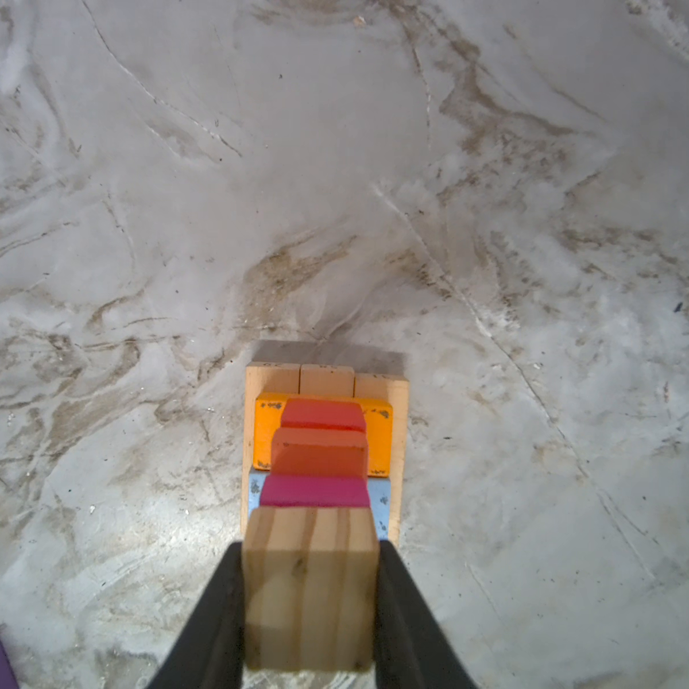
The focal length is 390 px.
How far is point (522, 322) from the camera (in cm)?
18.4
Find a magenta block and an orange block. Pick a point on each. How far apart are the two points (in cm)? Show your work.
Magenta block: at (286, 491), depth ≈ 10.5 cm
Orange block: at (309, 451), depth ≈ 11.6 cm
Gap across the image ≈ 1.0 cm
Depth gap = 11.6 - 10.5 = 1.1 cm
Straight-line distance = √(gap across the image² + depth gap²) = √(1.0² + 1.1²) = 1.5 cm
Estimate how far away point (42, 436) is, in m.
0.20
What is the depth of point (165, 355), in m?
0.19
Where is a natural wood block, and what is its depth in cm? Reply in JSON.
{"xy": [309, 549], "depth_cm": 8.3}
